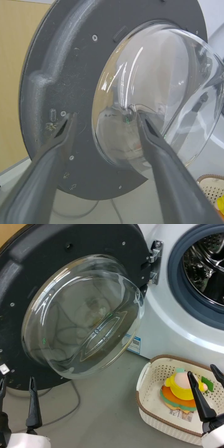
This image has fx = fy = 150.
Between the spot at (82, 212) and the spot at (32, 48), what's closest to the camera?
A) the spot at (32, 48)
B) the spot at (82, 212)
A
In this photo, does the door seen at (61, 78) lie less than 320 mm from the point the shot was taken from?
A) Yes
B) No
A
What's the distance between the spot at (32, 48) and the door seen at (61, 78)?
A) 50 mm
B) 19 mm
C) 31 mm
A
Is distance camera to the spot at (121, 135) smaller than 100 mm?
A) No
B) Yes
A
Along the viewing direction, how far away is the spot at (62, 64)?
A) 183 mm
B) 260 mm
A
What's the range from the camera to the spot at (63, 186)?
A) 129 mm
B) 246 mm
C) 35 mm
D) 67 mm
B
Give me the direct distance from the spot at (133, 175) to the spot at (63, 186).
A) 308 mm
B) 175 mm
B
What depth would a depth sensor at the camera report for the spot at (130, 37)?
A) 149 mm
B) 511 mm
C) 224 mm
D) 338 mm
C
